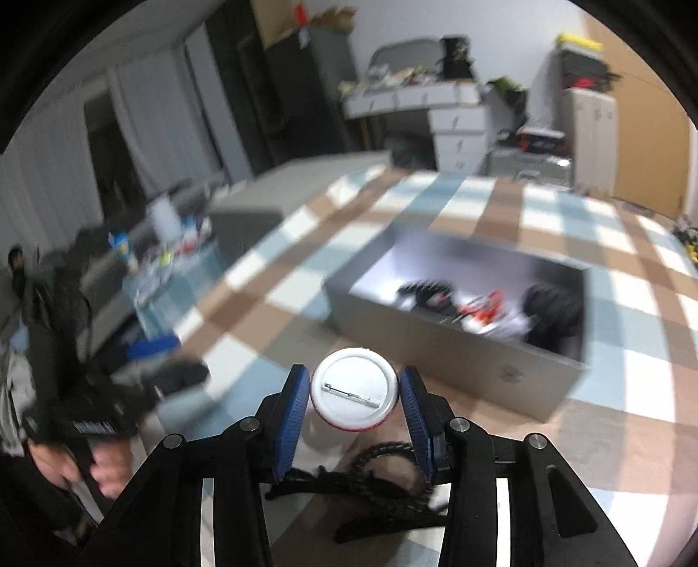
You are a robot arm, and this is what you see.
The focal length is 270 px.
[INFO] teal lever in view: N
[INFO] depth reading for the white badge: 11.9 centimetres
